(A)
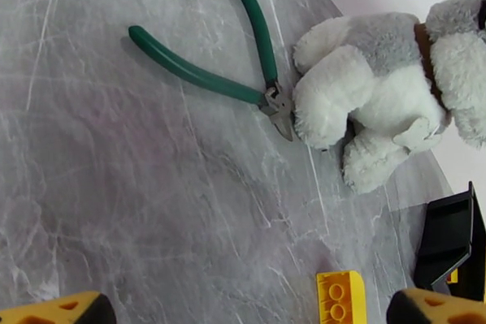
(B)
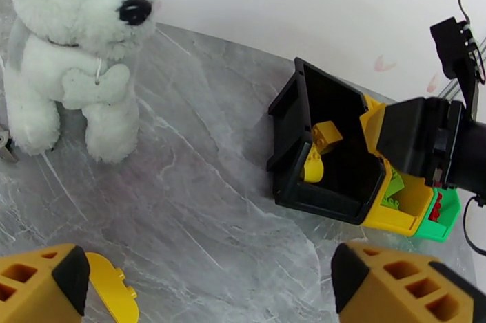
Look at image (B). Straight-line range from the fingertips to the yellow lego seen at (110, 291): twelve centimetres.
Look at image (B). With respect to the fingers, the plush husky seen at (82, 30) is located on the left.
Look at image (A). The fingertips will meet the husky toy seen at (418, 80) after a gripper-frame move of twelve centimetres right, two centimetres up and seventeen centimetres forward.
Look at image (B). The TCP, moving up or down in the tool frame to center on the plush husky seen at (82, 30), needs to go six centimetres up.
